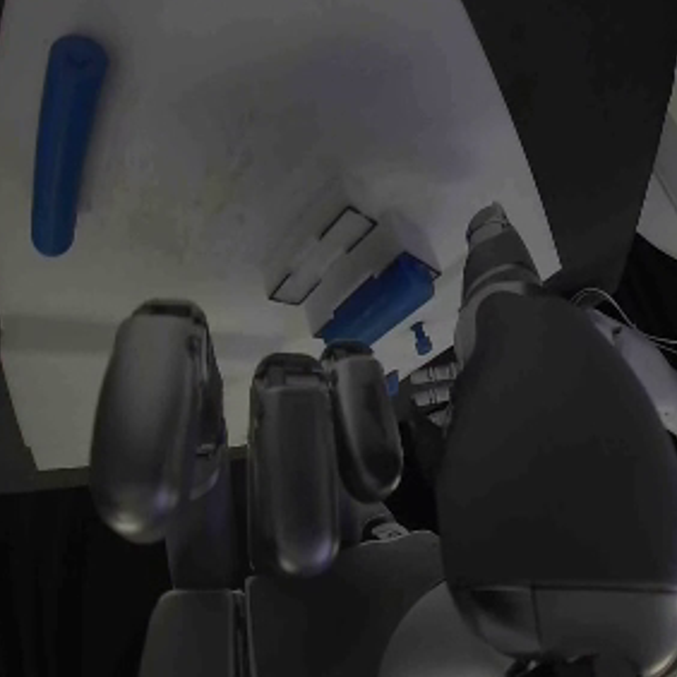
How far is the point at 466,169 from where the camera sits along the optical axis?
0.130 meters

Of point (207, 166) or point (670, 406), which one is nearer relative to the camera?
point (207, 166)

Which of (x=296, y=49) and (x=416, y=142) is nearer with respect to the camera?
(x=296, y=49)

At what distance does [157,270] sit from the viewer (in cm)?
12.2

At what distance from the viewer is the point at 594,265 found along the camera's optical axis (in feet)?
0.995

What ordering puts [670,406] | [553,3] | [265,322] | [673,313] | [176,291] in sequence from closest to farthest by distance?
1. [553,3]
2. [176,291]
3. [265,322]
4. [670,406]
5. [673,313]

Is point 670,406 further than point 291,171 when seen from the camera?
Yes

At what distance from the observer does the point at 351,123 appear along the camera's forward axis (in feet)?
0.328

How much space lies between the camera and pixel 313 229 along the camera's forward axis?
0.126 meters

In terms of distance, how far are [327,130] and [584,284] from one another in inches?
16.89

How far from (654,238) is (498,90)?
1.458 meters

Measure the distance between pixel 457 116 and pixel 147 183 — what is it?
110 millimetres

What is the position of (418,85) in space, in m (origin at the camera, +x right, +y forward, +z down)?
(0.024, 0.093, -0.068)

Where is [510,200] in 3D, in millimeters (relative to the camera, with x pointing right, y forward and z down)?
(93, 156, -63)

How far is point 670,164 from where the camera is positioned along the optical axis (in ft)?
2.631

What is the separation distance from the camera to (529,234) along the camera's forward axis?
19.5 centimetres

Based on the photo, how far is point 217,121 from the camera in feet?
0.282

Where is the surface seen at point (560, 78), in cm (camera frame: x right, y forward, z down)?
(8.7, 9.7, -9.0)

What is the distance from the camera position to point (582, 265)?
290 millimetres

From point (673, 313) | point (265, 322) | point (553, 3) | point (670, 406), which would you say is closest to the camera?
point (553, 3)

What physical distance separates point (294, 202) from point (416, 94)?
2.15 inches

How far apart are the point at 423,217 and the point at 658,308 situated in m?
1.319

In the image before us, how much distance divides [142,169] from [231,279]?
0.060 meters
